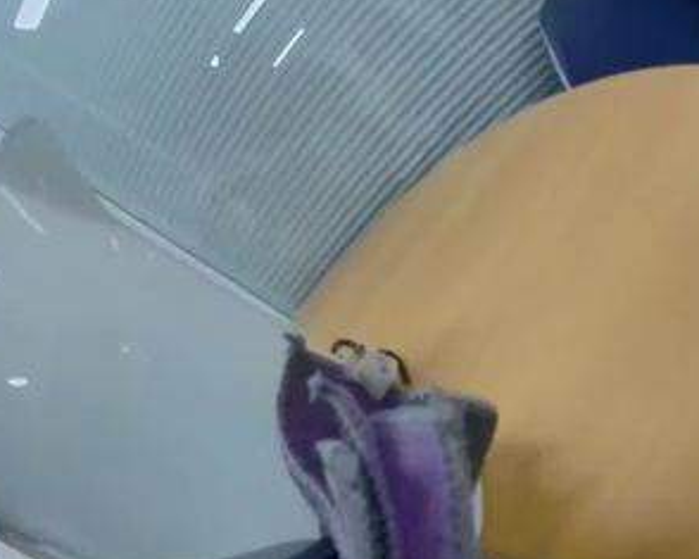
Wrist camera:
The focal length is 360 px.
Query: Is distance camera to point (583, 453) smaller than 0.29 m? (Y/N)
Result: Y
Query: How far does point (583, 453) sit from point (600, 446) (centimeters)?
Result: roughly 0.8 cm
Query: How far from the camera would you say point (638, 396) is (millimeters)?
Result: roughly 116 mm
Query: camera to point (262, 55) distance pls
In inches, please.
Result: roughly 26.7 in
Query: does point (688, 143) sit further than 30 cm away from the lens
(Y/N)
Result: N
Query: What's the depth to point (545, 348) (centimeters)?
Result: roughly 17.7 cm
